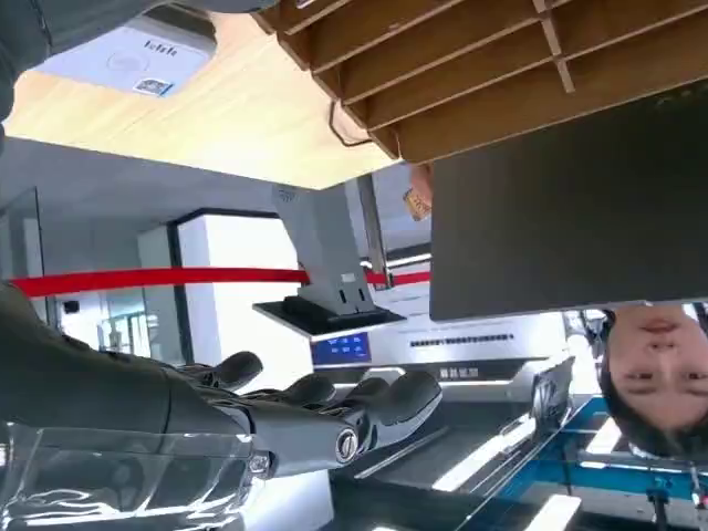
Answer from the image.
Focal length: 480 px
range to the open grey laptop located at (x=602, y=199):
0.30 meters
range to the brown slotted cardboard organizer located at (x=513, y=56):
0.24 meters
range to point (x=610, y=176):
0.31 meters
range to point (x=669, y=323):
0.78 meters
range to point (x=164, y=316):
3.87 meters
